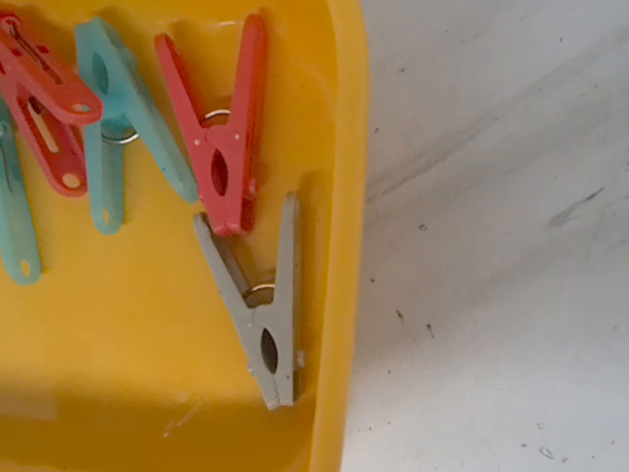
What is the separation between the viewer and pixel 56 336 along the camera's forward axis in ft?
0.682

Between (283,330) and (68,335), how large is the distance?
72mm

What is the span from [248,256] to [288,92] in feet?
0.149

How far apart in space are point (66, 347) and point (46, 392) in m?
0.015

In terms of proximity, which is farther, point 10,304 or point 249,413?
point 10,304

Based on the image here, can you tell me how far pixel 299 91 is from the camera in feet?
0.631

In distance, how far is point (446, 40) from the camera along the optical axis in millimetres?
184

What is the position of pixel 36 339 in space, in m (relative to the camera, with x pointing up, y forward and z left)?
(-0.032, 0.210, 0.087)

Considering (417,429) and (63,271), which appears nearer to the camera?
(417,429)

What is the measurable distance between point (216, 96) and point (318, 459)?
114mm

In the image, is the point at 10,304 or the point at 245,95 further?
the point at 10,304

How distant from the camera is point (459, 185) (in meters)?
0.181

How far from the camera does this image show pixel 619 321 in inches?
6.62

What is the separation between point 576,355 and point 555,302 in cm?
1.5

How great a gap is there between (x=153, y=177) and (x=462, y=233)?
3.69 inches

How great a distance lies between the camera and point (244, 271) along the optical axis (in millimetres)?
194

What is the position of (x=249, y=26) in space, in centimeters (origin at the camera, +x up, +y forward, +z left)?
(5.3, 19.1, 1.7)

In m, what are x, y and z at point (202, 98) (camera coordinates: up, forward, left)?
(0.036, 0.199, 0.032)

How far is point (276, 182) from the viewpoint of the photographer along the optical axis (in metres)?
0.193

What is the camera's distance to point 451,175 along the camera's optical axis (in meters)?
0.181

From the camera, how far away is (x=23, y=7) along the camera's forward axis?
0.210 meters
